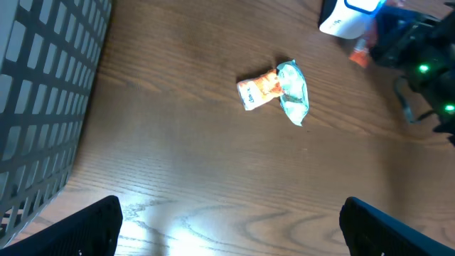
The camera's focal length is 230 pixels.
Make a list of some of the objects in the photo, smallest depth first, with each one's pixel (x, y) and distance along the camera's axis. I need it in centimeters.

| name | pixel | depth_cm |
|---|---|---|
| gray plastic basket | [50, 50] | 19.6 |
| orange and white packet | [254, 93] | 39.8 |
| light blue plastic wrapper | [294, 101] | 41.4 |

